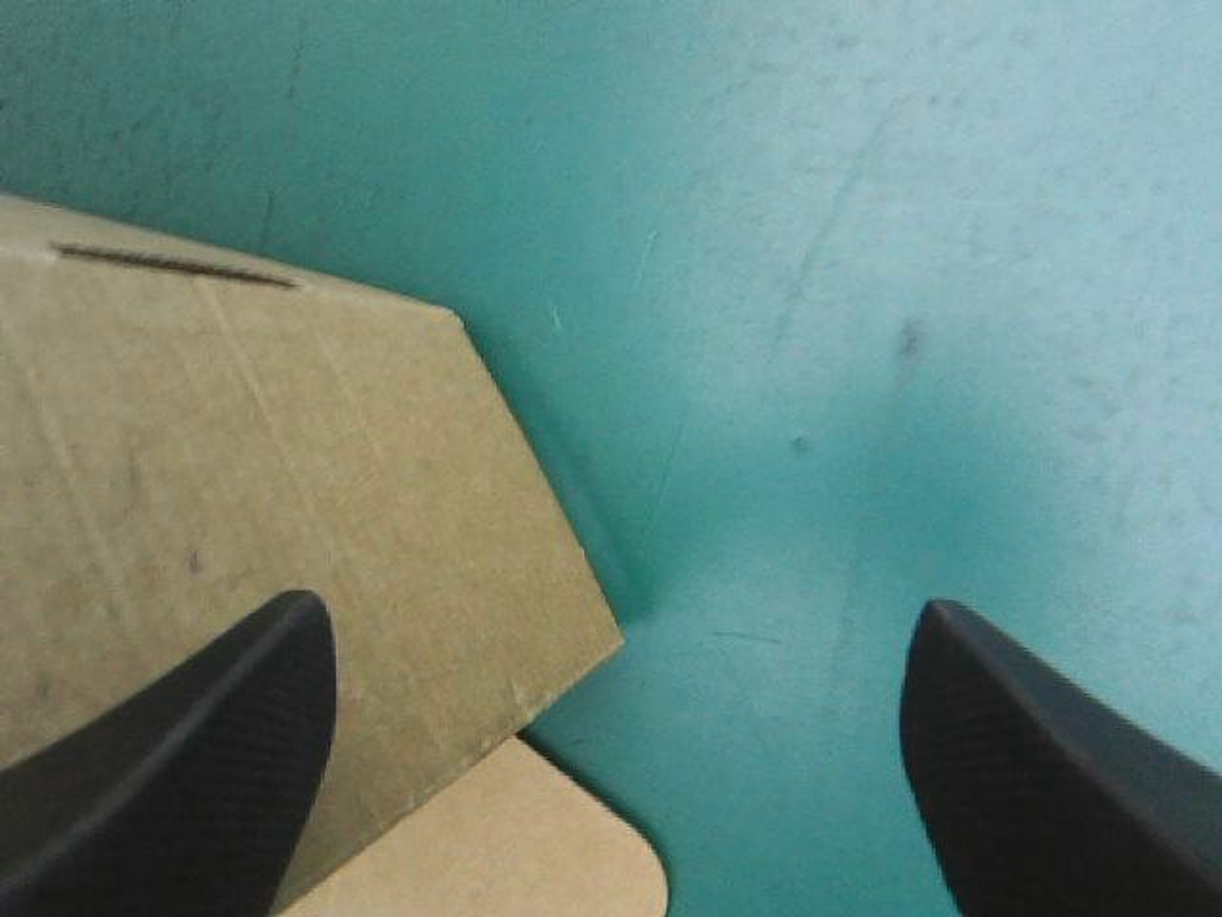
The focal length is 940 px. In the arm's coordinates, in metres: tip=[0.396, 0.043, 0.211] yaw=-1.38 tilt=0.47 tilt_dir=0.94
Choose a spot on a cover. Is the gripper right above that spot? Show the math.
Cover: pixel (424, 516)
Going straight down, the gripper lands at: (777, 529)
Offset right in the picture ~ -0.063 m
Offset up in the picture ~ 0.008 m
Picture right, in the arm's axes = (cos(yaw), sin(yaw)) = (cos(-1.38), sin(-1.38)) = (0.190, -0.982)
Picture up, in the arm's axes = (-sin(yaw), cos(yaw)) = (0.982, 0.190)
Move = offset right * picture right + offset up * picture up = -0.063 * (0.190, -0.982) + 0.008 * (0.982, 0.190) = (-0.004, 0.063) m
New position = tip + move = (0.396, 0.043) + (-0.004, 0.063) = (0.392, 0.106) m
Distance to move = sqrt((-0.004)**2 + 0.063**2) = 0.063 m
Lined up (within 0.02 m)? 0.063 >= 0.02, so no
